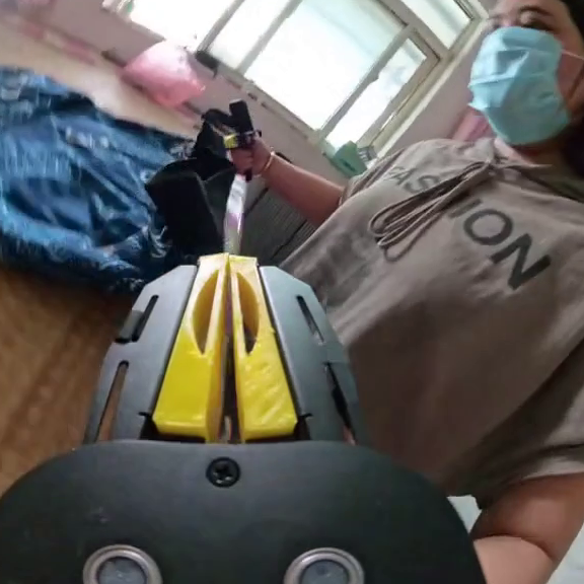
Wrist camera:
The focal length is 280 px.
Comparing the point at <153, 59> with the point at <174, 23>, the object at greater depth is the point at <174, 23>.
The estimated depth of the point at <237, 72> from the camera is 199 cm.
The distance from the camera to the point at <345, 91> is 226 cm.
Of the point at <334, 13> and the point at <318, 426>, the one with the larger depth is the point at <334, 13>.
The camera sees the point at <120, 498> at a depth of 4 cm.
